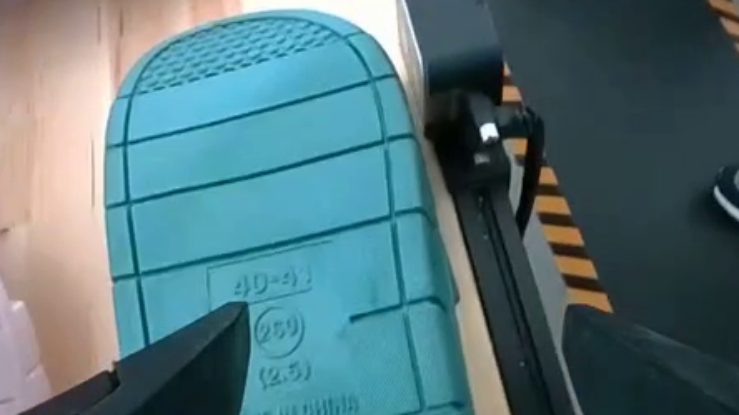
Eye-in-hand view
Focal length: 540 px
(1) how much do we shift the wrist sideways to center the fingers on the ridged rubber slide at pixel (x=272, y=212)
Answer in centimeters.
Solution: left by 3.4 centimeters
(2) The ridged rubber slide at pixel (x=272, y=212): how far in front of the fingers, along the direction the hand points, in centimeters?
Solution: 4.6 centimeters
